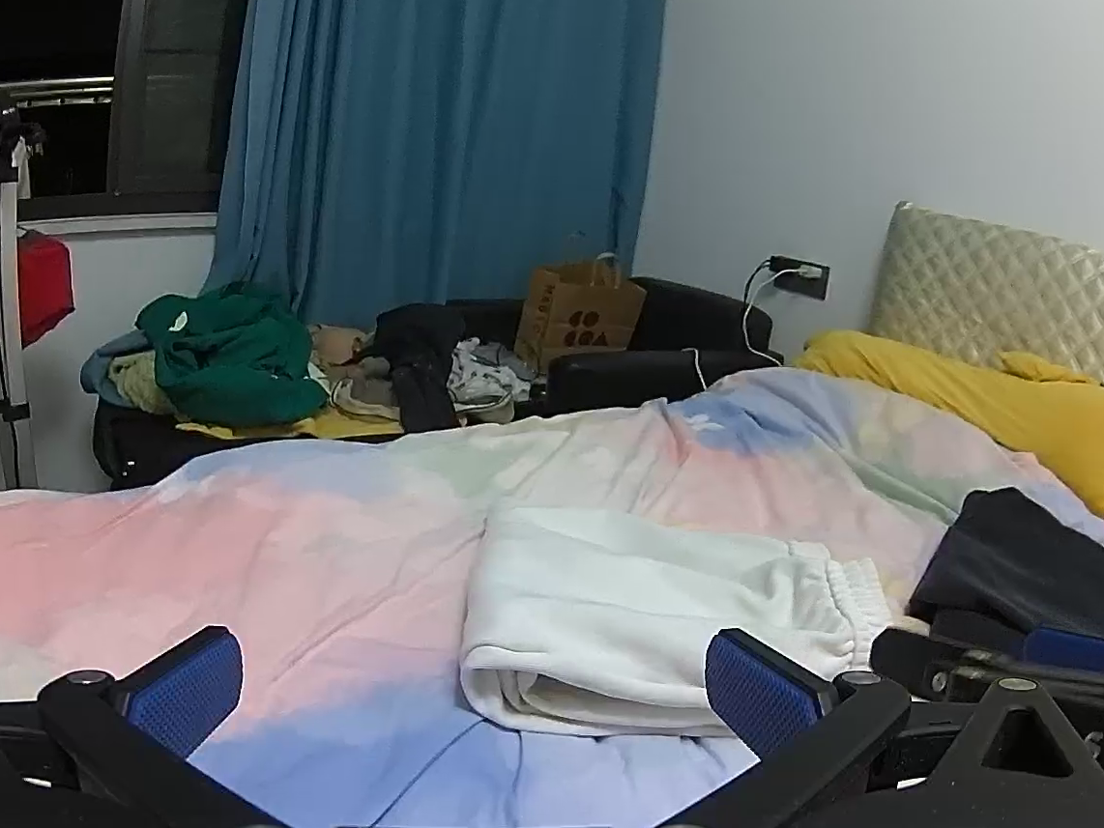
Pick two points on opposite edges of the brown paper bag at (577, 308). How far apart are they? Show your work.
Actual size ≈ 39.9 cm
Endpoints: (519, 325), (644, 290)
Size in the image = sqrt((644 - 519)^2 + (325 - 290)^2) = 130 px
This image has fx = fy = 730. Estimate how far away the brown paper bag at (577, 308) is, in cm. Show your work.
Depth = focal length * actual size / size in the image = 730 * 39.9 / 130 = 224.1 cm
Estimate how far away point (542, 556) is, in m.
0.617
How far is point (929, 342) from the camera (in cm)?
136.4
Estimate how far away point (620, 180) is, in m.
2.341
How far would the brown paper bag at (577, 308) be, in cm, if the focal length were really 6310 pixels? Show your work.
Depth = focal length * actual size / size in the image = 6310 * 39.9 / 130 = 1936.7 cm
